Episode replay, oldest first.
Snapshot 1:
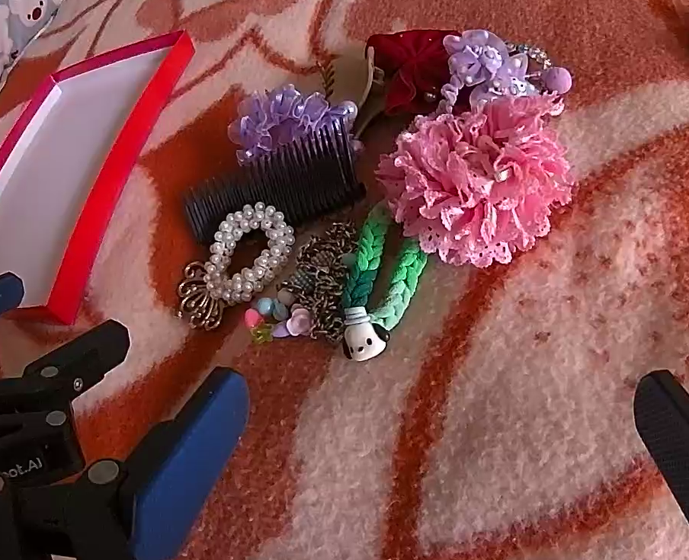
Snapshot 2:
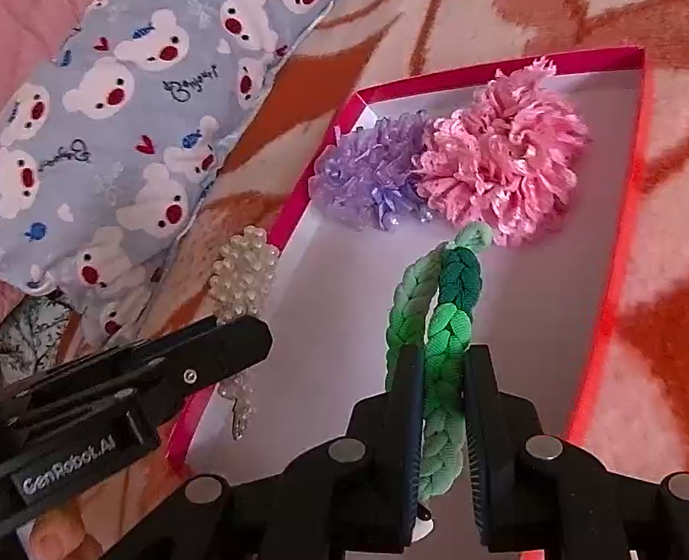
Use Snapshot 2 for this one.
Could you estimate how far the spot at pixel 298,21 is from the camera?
Roughly 475 millimetres
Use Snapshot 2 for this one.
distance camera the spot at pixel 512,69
Roughly 240 millimetres
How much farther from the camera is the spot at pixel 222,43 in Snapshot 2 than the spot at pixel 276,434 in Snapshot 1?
234 millimetres
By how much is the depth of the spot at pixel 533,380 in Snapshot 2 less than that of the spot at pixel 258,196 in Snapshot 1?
97 millimetres
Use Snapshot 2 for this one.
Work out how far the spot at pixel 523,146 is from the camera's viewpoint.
Roughly 190 millimetres
